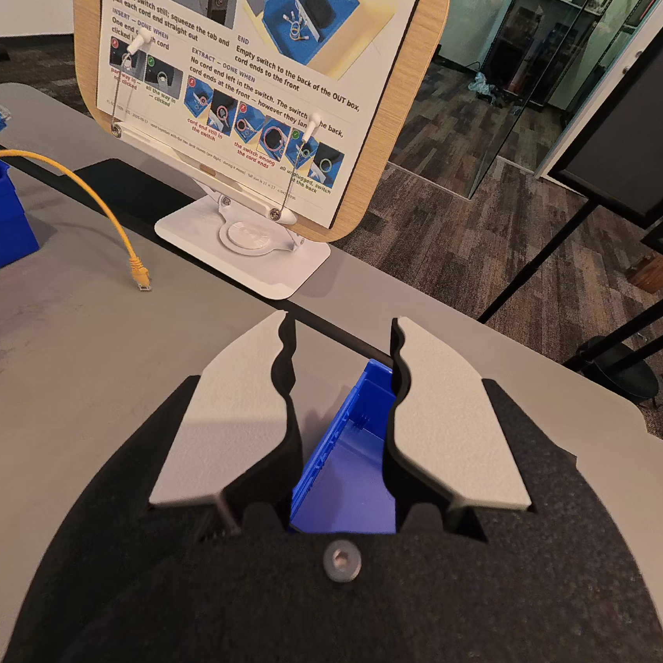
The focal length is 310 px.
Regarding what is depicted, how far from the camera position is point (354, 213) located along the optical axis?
316 millimetres

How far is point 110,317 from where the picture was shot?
36.9 centimetres

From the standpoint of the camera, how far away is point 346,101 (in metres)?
0.279

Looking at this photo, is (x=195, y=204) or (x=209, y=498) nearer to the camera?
(x=209, y=498)

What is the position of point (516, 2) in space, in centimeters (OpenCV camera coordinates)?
(270.2, -474.0, 459.4)

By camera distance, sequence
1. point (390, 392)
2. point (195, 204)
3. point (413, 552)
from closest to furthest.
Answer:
1. point (413, 552)
2. point (390, 392)
3. point (195, 204)

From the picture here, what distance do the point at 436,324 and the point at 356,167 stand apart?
0.898 feet

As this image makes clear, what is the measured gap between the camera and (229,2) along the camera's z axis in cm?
27.9

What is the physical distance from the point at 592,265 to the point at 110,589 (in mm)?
3070

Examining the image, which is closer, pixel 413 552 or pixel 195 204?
pixel 413 552

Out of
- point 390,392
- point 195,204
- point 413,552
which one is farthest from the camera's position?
point 195,204

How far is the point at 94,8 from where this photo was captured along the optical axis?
0.320 meters

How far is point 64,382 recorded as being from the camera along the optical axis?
0.315 meters

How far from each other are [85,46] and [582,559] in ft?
1.709

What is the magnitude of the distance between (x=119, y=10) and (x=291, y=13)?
0.174 meters

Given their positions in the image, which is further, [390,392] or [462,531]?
[390,392]

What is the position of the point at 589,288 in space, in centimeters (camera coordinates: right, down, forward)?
(177.1, -29.5, 207.7)

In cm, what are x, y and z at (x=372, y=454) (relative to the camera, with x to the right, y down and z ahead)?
(4.6, 13.3, 33.3)

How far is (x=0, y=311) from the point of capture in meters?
0.345

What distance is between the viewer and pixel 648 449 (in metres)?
0.426

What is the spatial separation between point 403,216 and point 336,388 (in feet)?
6.495

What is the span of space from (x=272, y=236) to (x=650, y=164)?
0.780 m

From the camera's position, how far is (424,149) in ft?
9.696
